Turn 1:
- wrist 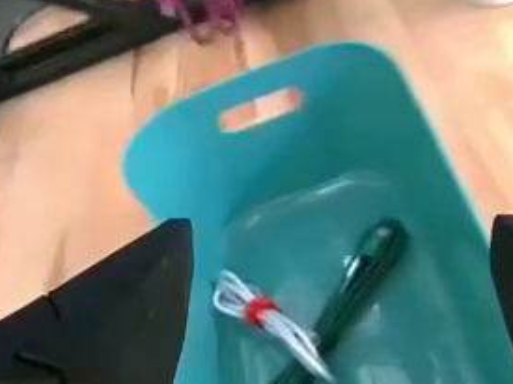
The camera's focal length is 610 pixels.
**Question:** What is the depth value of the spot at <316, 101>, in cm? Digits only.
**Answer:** 41

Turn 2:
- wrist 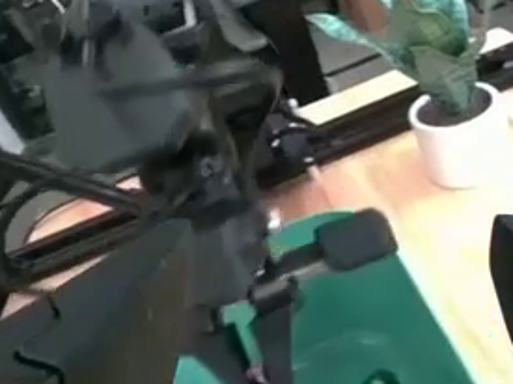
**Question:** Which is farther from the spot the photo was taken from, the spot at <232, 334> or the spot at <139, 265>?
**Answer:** spot at <232, 334>

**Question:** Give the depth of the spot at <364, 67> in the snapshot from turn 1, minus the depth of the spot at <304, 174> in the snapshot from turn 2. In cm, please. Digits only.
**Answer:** -37

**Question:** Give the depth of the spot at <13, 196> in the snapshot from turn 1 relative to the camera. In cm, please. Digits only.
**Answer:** 61

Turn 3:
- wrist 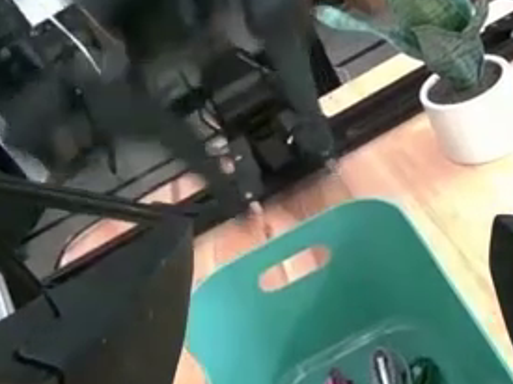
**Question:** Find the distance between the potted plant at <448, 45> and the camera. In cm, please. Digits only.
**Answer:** 54

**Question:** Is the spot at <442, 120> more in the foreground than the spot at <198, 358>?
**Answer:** No

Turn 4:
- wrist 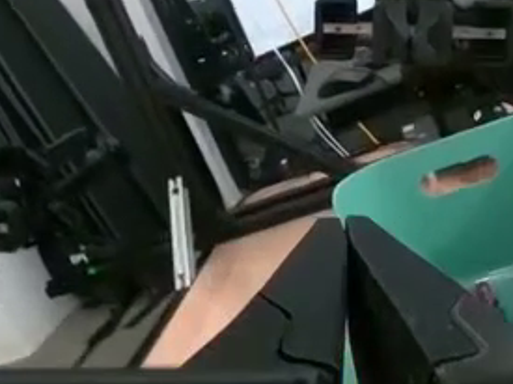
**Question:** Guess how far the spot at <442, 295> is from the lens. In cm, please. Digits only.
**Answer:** 7

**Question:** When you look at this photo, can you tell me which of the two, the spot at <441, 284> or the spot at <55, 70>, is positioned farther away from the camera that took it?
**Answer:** spot at <55, 70>

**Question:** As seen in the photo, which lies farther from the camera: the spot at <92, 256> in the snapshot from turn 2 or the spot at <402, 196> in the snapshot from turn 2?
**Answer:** spot at <92, 256> in the snapshot from turn 2

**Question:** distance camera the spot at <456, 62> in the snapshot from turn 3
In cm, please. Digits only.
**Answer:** 56

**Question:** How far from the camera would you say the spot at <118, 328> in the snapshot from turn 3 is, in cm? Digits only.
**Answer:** 7

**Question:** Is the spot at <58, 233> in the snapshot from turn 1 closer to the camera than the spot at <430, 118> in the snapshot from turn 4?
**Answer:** Yes

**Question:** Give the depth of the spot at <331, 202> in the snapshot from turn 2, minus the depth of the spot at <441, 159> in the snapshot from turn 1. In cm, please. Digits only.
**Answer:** 39

